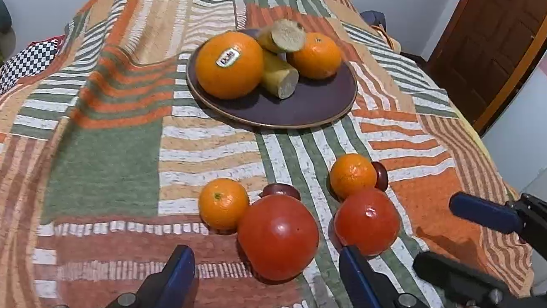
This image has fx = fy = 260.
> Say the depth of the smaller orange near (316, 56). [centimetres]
Approximately 25.1 centimetres.
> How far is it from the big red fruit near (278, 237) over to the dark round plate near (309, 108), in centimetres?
Just about 15.9 centimetres.
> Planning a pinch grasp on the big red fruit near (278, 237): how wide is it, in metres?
Roughly 0.043 metres.
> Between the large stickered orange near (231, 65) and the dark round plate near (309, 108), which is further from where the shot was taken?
The dark round plate is more distant.
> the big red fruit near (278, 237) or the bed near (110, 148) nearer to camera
It's the big red fruit.
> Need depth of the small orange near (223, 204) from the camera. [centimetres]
About 15.6 centimetres.
